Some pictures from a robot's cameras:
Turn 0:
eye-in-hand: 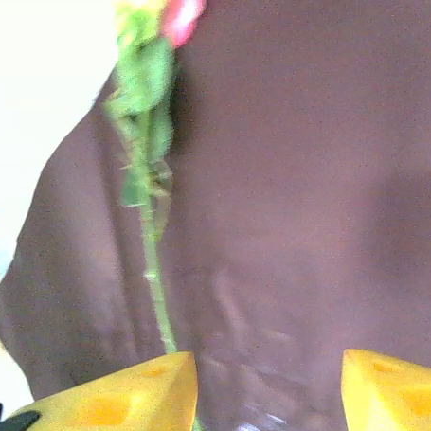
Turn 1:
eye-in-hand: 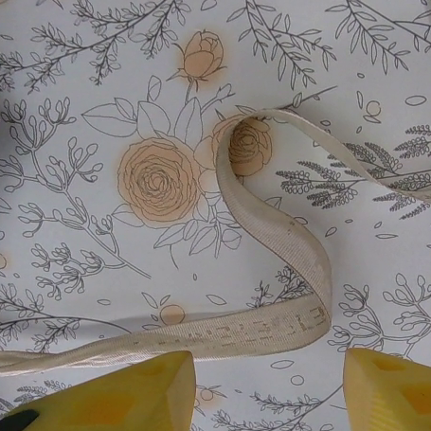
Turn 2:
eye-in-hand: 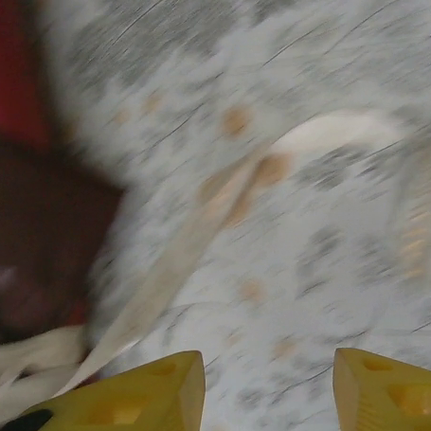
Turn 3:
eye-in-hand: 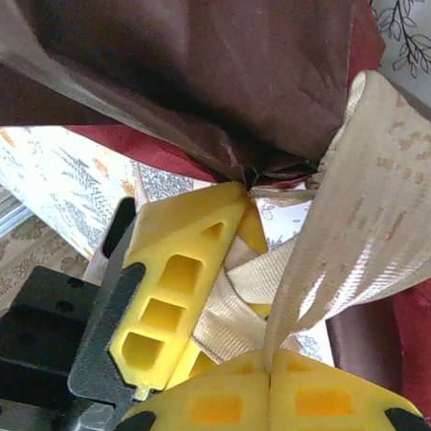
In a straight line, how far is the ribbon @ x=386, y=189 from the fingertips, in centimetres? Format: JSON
{"estimate_cm": 5.2}
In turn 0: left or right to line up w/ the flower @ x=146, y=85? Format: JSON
{"estimate": "left"}
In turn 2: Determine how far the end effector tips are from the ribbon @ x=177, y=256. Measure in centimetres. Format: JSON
{"estimate_cm": 19.7}
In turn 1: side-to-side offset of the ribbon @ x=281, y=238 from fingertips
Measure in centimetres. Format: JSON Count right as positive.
{"right_cm": 0.6}
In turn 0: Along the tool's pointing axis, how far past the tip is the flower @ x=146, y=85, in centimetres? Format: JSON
{"estimate_cm": 17.0}
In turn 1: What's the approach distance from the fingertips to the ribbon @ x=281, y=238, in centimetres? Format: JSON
{"estimate_cm": 6.8}
